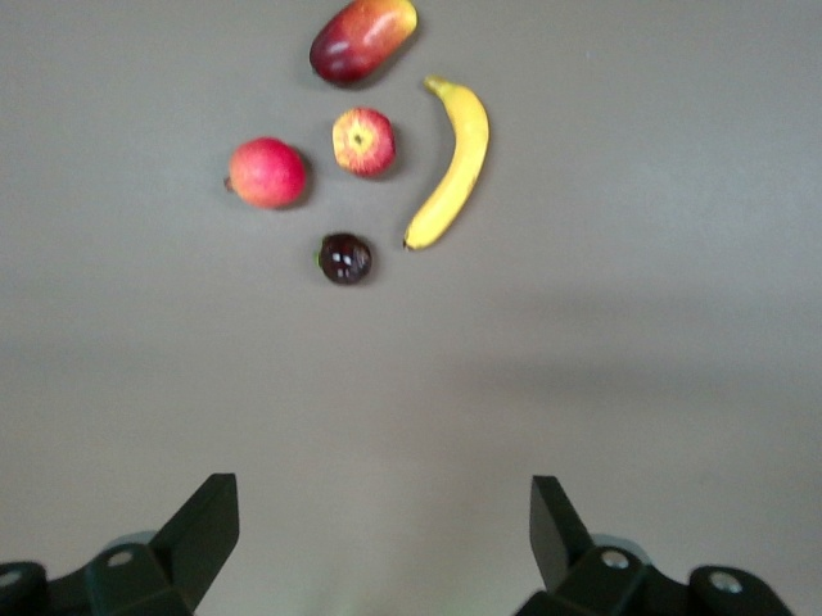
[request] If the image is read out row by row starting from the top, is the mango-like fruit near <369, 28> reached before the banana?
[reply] Yes
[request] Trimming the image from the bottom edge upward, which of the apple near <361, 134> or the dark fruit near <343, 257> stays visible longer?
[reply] The apple
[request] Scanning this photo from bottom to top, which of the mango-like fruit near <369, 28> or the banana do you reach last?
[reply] The mango-like fruit
